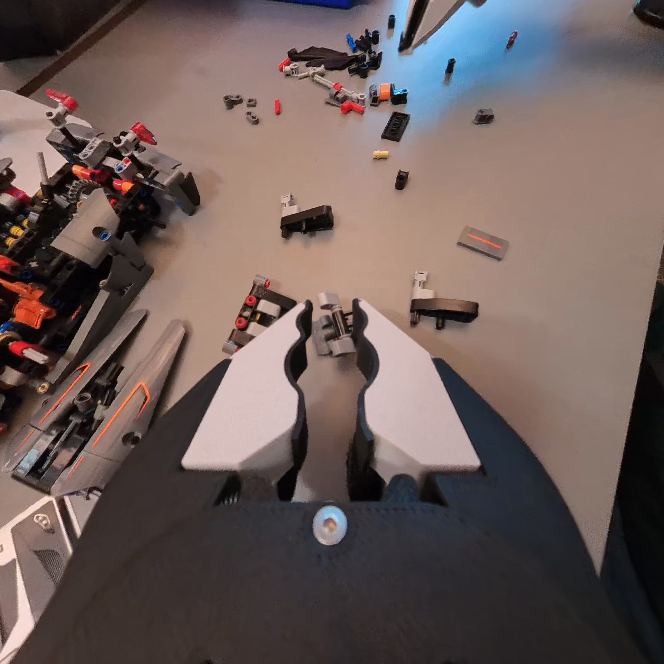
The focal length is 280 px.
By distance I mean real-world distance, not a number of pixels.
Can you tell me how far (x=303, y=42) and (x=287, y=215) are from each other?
0.24 metres

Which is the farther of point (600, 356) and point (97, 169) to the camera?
point (97, 169)

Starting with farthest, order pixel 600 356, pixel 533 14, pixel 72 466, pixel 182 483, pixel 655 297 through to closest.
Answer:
pixel 533 14
pixel 655 297
pixel 600 356
pixel 72 466
pixel 182 483

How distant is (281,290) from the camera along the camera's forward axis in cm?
19.8

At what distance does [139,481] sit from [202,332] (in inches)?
5.61

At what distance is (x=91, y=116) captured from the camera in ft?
0.90

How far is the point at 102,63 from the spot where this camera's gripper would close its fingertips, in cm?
40.5

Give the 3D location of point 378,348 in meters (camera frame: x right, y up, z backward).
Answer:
(0.017, -0.006, -0.099)

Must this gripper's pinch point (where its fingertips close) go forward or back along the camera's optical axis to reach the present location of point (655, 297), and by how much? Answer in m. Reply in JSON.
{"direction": "forward", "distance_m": 0.046}

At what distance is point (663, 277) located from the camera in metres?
1.03

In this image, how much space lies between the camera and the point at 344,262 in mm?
203

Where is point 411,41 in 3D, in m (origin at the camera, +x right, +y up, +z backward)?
(0.064, 0.234, -0.225)

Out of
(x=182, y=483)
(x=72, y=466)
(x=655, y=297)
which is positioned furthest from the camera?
(x=655, y=297)

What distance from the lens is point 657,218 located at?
0.657ft

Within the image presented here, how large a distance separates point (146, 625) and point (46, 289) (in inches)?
9.57

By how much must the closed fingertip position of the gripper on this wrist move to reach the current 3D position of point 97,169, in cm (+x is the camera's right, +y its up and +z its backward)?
(-18.3, 11.1, -6.6)

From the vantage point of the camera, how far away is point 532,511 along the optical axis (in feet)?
0.18

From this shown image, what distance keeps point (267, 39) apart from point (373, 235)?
281 mm

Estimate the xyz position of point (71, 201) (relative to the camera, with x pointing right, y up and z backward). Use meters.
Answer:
(-0.192, 0.096, -0.205)

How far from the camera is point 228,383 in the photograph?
84 millimetres

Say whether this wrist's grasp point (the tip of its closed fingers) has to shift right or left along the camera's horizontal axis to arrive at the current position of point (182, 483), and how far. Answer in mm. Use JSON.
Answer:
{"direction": "left", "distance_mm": 32}

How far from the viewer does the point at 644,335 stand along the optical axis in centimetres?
17.3

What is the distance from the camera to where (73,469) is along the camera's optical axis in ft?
0.47

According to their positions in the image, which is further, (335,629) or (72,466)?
(72,466)

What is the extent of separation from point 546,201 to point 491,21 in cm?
23.8

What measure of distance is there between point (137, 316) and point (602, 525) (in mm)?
296
